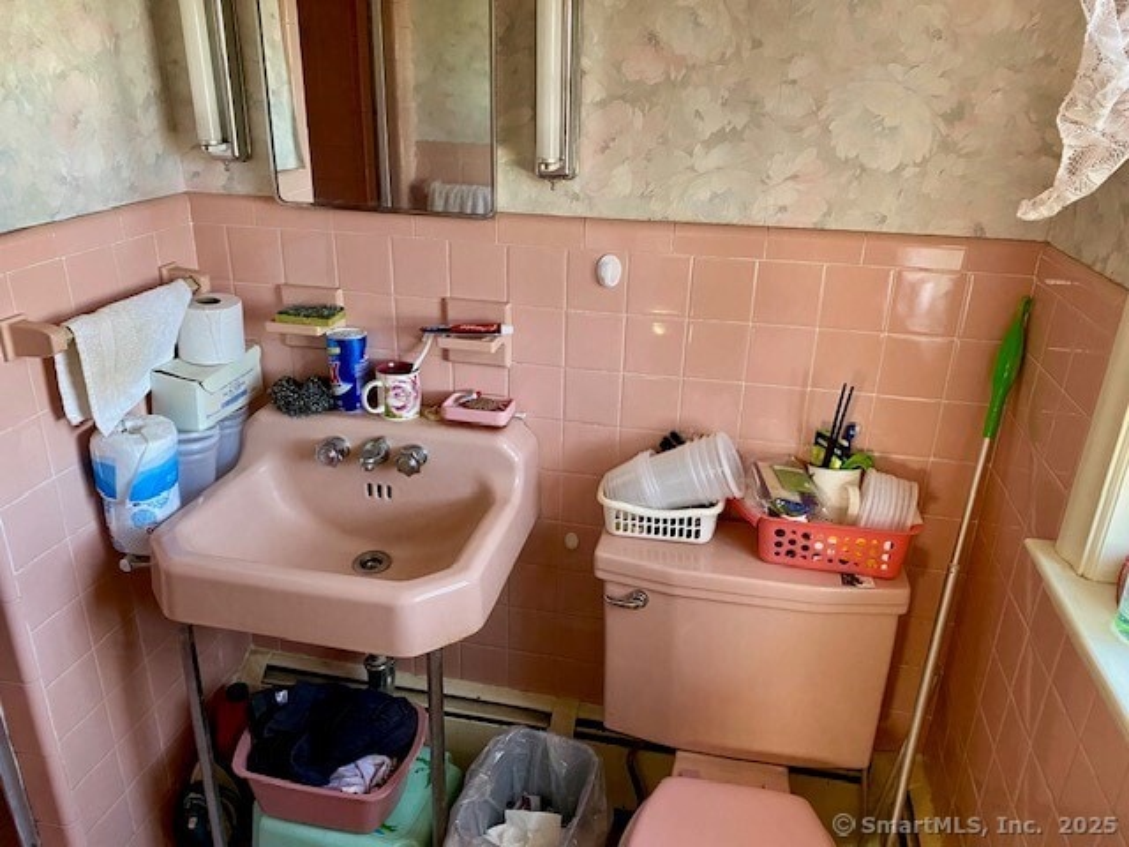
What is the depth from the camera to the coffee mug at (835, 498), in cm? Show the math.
Edge pixels: (835, 469), (835, 522)
Real size across the line of sight ≈ 8.8 cm
Size in pixels = 522 - 469 = 53 px
Focal length ≈ 870 px
Distance from the camera = focal length * real size / size in pixels = 870 * 8.8 / 53 = 144.5 cm
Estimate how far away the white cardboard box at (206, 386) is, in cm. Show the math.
Edge pixels: (151, 401), (262, 381)
Real size across the line of sight ≈ 19.5 cm
Size in pixels = sqrt((262 - 151)^2 + (401 - 381)^2) = 113 px
Distance from the camera = focal length * real size / size in pixels = 870 * 19.5 / 113 = 150.1 cm
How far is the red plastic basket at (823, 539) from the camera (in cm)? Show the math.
Edge pixels: (726, 507), (917, 532)
Real size across the line of sight ≈ 31.1 cm
Size in pixels = sqrt((917 - 726)^2 + (532 - 507)^2) = 193 px
Distance from the camera = focal length * real size / size in pixels = 870 * 31.1 / 193 = 140.2 cm
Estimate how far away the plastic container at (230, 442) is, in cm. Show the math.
Edge pixels: (235, 412), (221, 476)
Real size across the line of sight ≈ 12.3 cm
Size in pixels = sqrt((235 - 221)^2 + (476 - 412)^2) = 66 px
Distance from the camera = focal length * real size / size in pixels = 870 * 12.3 / 66 = 162.1 cm
